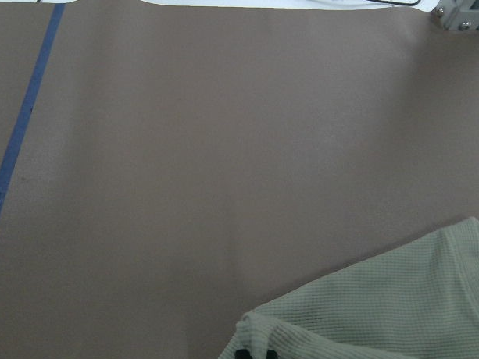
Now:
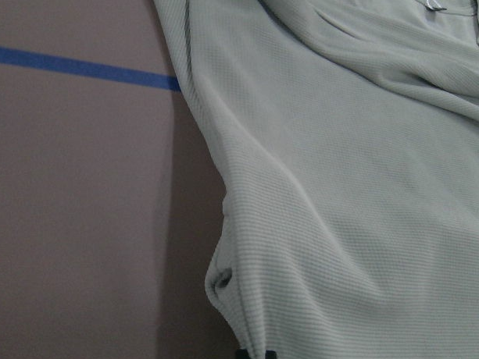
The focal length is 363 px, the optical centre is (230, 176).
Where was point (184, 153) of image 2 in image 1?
out of view
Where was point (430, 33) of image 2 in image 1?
out of view
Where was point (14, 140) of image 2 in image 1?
out of view
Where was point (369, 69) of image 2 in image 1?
out of view
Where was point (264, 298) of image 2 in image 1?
out of view
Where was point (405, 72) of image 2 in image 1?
out of view
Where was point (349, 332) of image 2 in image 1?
out of view
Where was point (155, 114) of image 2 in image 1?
out of view
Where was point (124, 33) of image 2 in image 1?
out of view
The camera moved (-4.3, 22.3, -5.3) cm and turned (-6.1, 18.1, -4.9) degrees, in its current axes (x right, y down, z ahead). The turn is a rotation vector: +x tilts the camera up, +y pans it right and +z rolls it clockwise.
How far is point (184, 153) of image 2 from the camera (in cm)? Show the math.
Match in image 1: out of view, so can't triangulate
Depth ≈ 20.8 cm
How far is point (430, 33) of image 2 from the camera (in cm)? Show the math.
Match in image 1: out of view, so can't triangulate
Depth ≈ 34.7 cm
